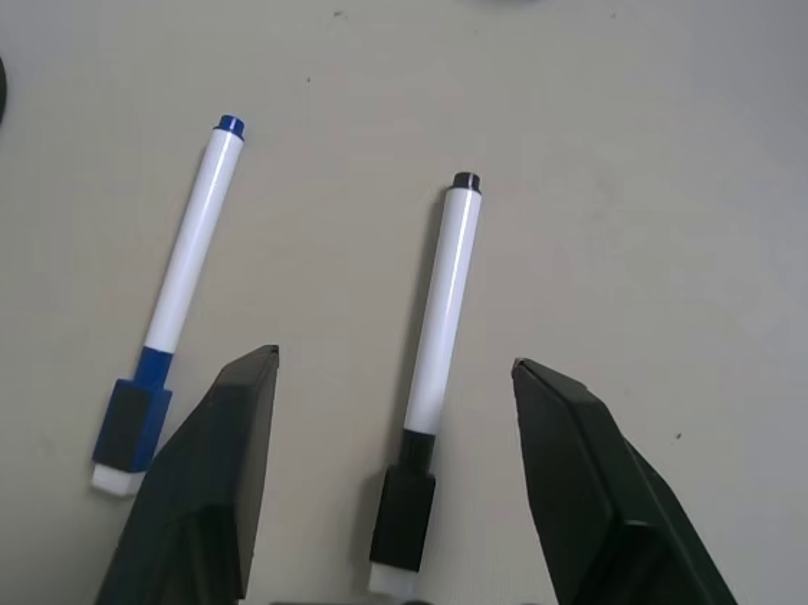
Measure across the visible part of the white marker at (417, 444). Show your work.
Actual size ≈ 12.6 cm
Edges: (388, 594), (470, 174)
Size in the image = √((470 - 388)² + (594 - 174)²) = 428 px
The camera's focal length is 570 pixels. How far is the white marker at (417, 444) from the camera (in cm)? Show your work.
Distance = focal length × actual size / size in the image = 570 × 12.6 / 428 = 16.8 cm
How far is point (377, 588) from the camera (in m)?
0.16
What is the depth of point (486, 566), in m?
0.16
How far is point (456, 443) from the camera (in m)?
0.17
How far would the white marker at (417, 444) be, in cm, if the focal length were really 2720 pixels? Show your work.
Distance = focal length × actual size / size in the image = 2720 × 12.6 / 428 = 80.1 cm
